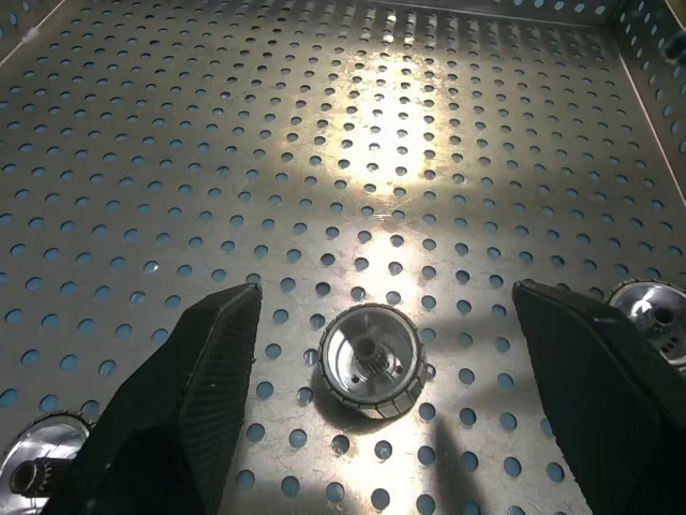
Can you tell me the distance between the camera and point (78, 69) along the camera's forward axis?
246mm

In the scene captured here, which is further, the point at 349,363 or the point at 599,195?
the point at 599,195

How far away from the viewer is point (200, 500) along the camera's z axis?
6.7 centimetres

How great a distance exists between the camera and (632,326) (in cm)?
7.1

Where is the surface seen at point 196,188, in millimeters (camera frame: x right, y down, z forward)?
(-70, -35, 201)

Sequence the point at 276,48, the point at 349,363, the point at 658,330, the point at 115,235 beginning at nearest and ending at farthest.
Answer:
1. the point at 349,363
2. the point at 658,330
3. the point at 115,235
4. the point at 276,48

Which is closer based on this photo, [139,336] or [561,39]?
[139,336]

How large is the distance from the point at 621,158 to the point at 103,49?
31.8cm

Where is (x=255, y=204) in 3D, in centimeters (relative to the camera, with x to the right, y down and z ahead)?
(-4.1, -2.7, 19.8)

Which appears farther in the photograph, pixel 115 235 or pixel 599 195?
pixel 599 195

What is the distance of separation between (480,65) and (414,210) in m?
0.138

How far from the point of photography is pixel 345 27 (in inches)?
11.30

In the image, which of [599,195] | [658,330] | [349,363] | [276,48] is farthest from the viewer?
[276,48]

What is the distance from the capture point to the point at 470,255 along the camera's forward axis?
0.190 metres

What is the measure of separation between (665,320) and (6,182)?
294mm

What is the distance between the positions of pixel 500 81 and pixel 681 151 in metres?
0.110

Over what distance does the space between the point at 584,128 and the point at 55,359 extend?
29.2 cm

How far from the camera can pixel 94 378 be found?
150 millimetres

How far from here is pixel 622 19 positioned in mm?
296

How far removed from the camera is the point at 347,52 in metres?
0.269

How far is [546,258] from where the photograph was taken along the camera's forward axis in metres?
0.193

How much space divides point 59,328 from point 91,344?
0.015 meters

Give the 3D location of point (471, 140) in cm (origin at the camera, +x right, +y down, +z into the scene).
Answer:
(7.2, -6.8, 23.4)
